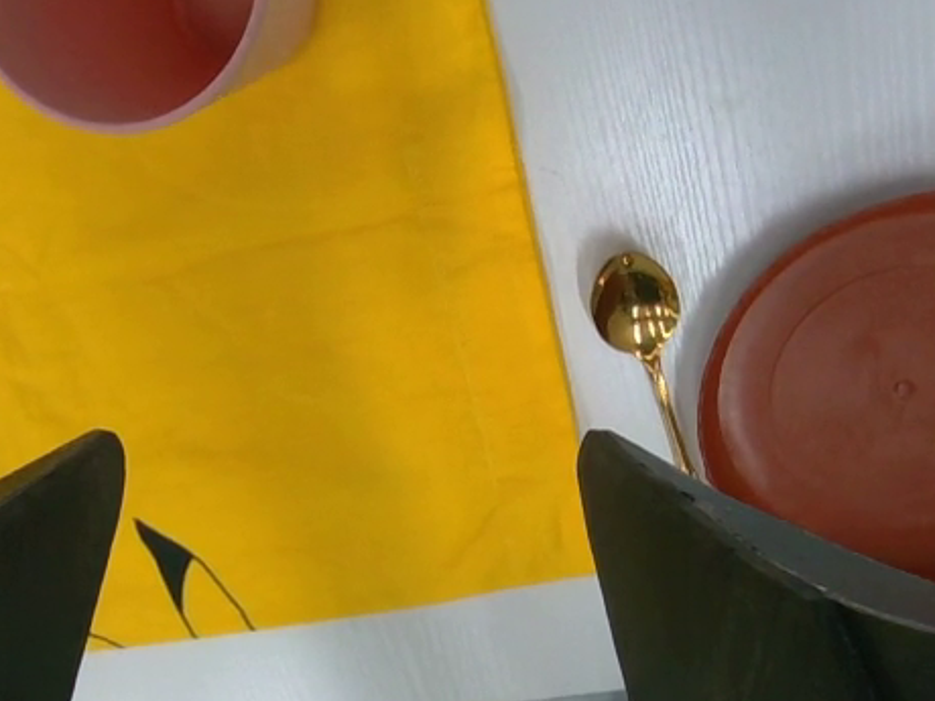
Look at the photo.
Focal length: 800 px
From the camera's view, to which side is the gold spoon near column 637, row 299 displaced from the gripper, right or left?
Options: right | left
right
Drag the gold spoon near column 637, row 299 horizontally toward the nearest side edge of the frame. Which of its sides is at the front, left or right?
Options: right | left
right
